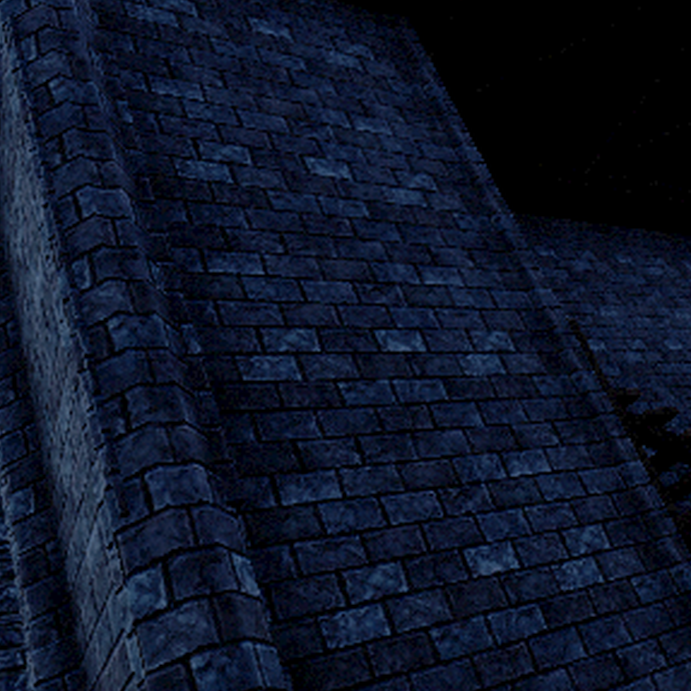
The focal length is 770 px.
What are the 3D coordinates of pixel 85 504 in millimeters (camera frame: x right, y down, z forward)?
(-1161, 734, 3522)

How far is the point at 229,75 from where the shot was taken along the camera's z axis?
5854 millimetres

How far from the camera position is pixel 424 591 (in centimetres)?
378

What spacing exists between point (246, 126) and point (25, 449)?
258cm

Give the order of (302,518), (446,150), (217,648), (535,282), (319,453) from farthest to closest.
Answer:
(446,150)
(535,282)
(319,453)
(302,518)
(217,648)

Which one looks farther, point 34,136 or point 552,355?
point 552,355

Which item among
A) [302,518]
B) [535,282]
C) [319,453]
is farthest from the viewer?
[535,282]

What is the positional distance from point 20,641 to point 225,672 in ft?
27.0

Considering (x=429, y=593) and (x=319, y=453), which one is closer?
(x=429, y=593)

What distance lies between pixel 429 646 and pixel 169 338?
1897 millimetres

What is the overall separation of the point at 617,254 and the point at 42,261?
859 cm

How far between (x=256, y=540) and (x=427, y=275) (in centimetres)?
246

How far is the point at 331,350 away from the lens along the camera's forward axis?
4.58 m

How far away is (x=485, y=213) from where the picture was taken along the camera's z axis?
6171 mm

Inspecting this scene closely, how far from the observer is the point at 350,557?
147 inches

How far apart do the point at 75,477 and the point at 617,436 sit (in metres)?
3.42

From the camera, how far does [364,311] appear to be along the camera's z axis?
490 cm

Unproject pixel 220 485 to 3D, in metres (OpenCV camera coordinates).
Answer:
(-0.51, 0.60, 3.22)

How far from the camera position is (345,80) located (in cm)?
648

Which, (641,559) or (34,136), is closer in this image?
(34,136)

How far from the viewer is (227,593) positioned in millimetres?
2809

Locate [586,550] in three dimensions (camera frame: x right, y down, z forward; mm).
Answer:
(1447, 1231, 4383)

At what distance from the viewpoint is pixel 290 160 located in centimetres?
555
